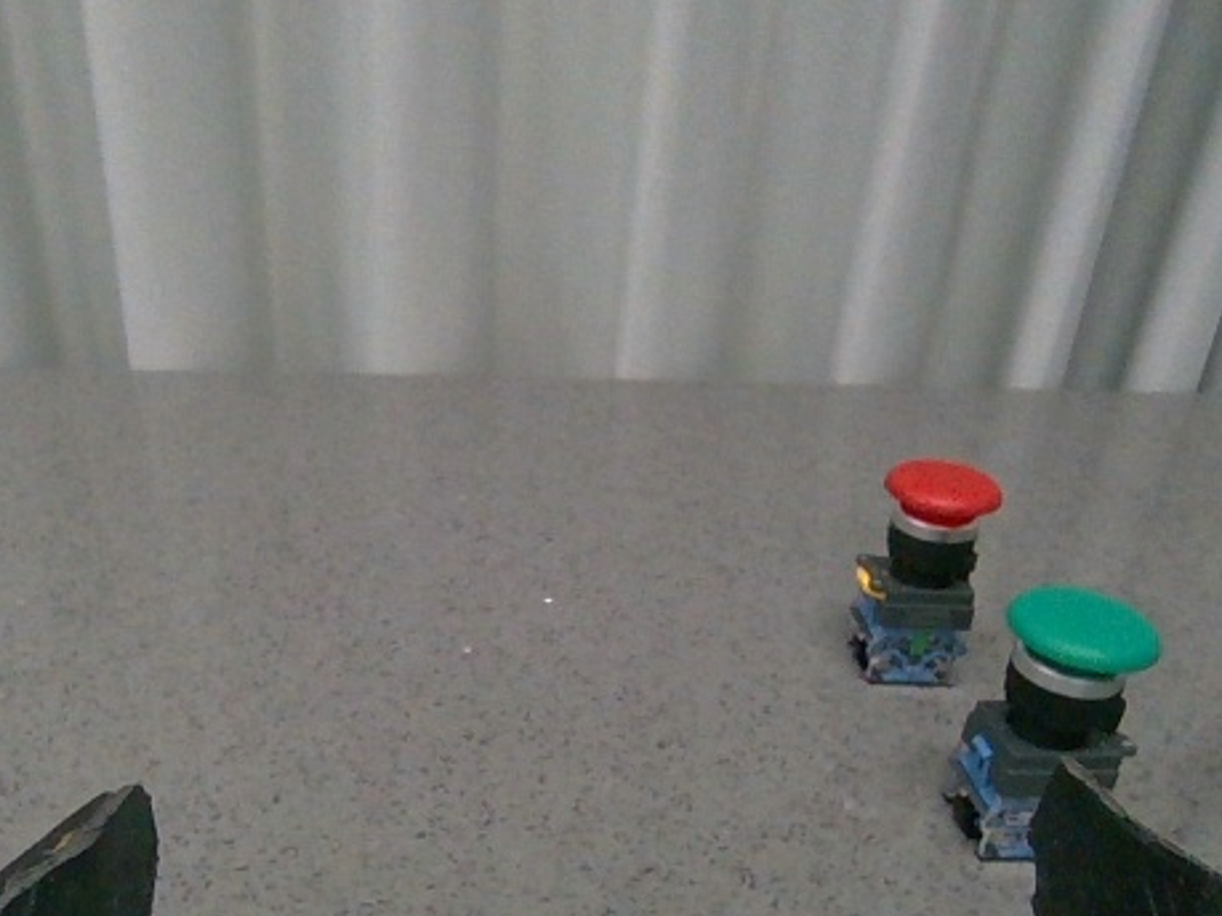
When the red button seen at 949,493 is moved to the green button seen at 1084,632, is the motion up or down in the image?
Answer:
down
is the red button seen at 949,493 narrow enough for a gripper opening of 7 cm?
Answer:
Yes.
left or right: which way must the red button seen at 949,493 shift to be centred horizontally in the frame?
Answer:
left
